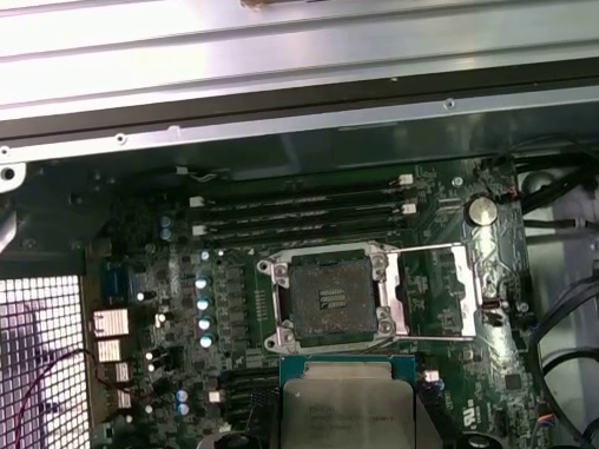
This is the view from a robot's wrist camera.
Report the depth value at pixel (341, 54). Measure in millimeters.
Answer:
Roughly 365 millimeters.
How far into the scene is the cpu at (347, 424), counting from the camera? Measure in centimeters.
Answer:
Roughly 15.3 centimeters.
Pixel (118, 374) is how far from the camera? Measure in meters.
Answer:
Maybe 0.324 meters.
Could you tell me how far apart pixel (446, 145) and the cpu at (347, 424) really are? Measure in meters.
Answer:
Approximately 0.195 meters.
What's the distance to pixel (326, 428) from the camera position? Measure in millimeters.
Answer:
About 154 millimeters from the camera.
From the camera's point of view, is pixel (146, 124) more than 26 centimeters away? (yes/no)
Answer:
no
